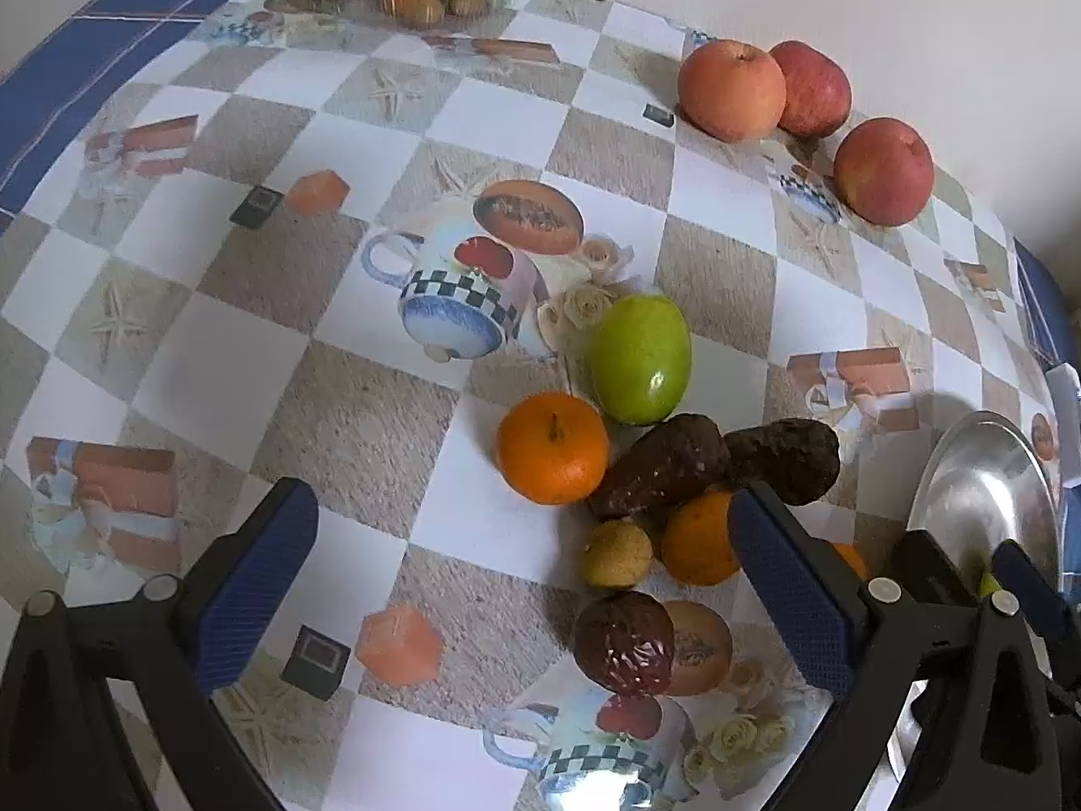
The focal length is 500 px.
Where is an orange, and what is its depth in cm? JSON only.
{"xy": [551, 448], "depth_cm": 15.8}
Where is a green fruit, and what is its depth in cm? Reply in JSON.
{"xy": [638, 358], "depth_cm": 17.5}
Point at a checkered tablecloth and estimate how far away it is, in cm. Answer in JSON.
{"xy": [204, 284], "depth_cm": 19.4}
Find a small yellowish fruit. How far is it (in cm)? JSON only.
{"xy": [615, 554], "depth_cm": 15.3}
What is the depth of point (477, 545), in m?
0.168
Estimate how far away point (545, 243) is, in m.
0.229
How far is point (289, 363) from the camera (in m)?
0.186
